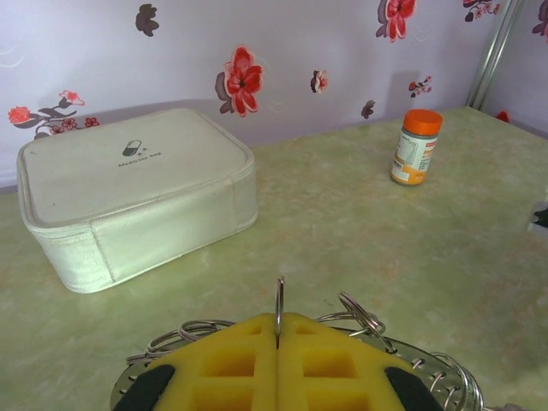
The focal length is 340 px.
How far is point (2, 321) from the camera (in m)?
0.337
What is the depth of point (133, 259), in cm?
36.6
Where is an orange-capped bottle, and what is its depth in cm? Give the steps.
Location: (421, 128)
Opposite edges: (406, 184), (426, 110)
Size in pixels = √((426 - 406)² + (184 - 110)²) = 77 px
Physical size ≈ 11.4 cm
Depth = focal length · physical size / size in pixels = 340 · 11.4 / 77 = 50.3 cm
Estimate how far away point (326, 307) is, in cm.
35.1
